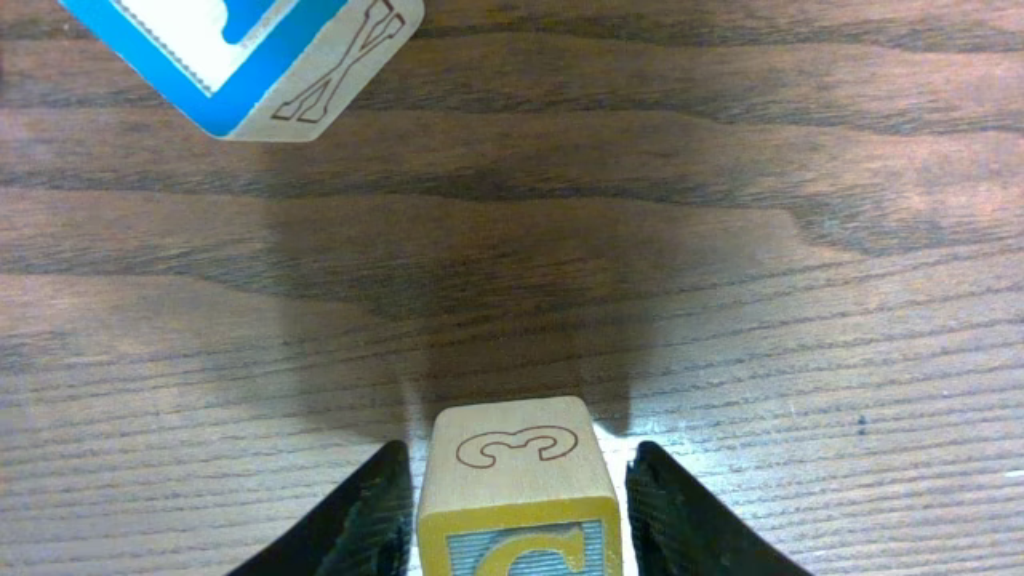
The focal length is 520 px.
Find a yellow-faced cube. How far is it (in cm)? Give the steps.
Pixel: (517, 498)
Edge pixels: (423, 486), (611, 486)
Size in pixels = 611 - 423 = 188 px
Physical size ≈ 2.9 cm
Depth = focal length × physical size / size in pixels = 520 × 2.9 / 188 = 8.0 cm
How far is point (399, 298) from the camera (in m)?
0.095
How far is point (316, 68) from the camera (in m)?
0.063
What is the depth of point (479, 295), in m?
0.096
